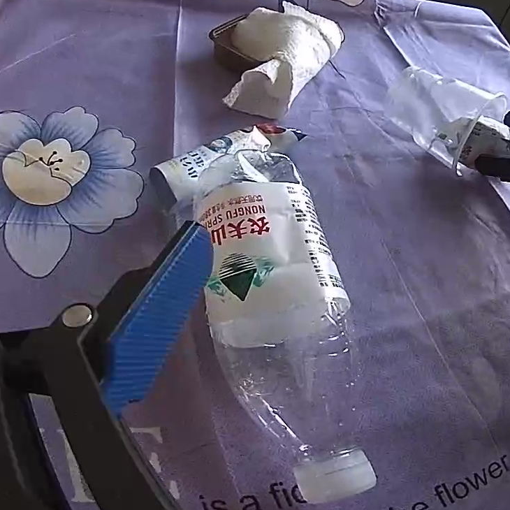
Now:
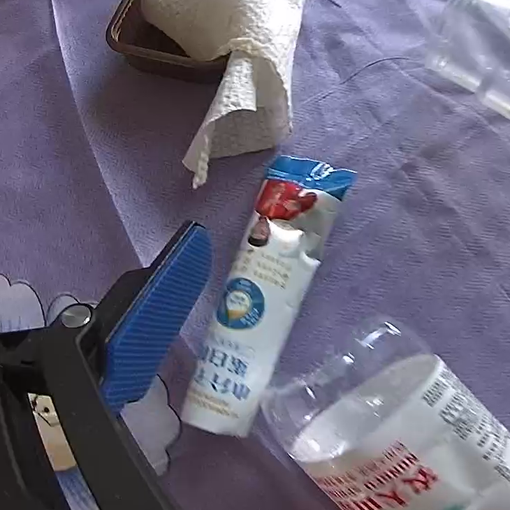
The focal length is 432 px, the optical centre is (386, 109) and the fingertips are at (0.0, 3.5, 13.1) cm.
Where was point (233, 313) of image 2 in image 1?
[214, 145]
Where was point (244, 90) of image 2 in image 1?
[270, 71]
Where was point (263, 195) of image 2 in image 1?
[258, 122]
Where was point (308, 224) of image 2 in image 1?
[274, 140]
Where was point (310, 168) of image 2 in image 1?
[287, 125]
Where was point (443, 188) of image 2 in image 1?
[366, 174]
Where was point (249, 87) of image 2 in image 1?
[274, 72]
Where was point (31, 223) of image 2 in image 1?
[119, 97]
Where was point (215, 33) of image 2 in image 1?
[267, 51]
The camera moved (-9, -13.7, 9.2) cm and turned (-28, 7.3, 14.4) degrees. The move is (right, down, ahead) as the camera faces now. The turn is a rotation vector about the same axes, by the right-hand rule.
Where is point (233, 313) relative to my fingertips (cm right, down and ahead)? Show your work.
Same point in image 1: (214, 145)
Lens distortion: large, but it mostly cancels out here
With the camera's turn undone = (214, 145) rotated by (28, -7.3, -14.4) degrees = (121, -22)
Shift in y = -22 - 313 = -335 px
Pixels from centre = -22 - 109 = -131 px
Depth = (focal length * move down - pixels from centre * move ahead) / shift = (432 * (-13.7) - (-131) * 9.2) / (-335) = (-5918.4 - (-1205.2)) / (-335) = -4713.2 / (-335) = 14.1 cm
Right of the camera ~ -5.7 cm
Down from the camera ~ 7.6 cm
From the fingertips = (right, down, depth) - fingertips = (-5.7, 7.6, 14.1) - (0.0, 3.5, 13.1) = (-5.7, 4.1, 1.0) cm
Between the fingers? no
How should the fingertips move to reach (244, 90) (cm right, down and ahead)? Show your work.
Same point in image 1: (270, 71)
Lens distortion: small
With the camera's turn undone = (270, 71) rotated by (28, -7.3, -14.4) degrees = (144, -129)
Shift in y = -129 - 90 = -219 px
Pixels from centre = -129 - 109 = -238 px
Depth = (focal length * move down - pixels from centre * move ahead) / shift = (432 * (-13.7) - (-238) * 9.2) / (-219) = (-5918.4 - (-2189.6)) / (-219) = -3728.8 / (-219) = 17.0 cm
Right of the camera ~ -5.8 cm
Down from the camera ~ -0.8 cm
From the fingertips = (right, down, depth) - fingertips = (-5.8, -0.8, 17.0) - (0.0, 3.5, 13.1) = (-5.8, -4.3, 3.9) cm
Between the fingers? no
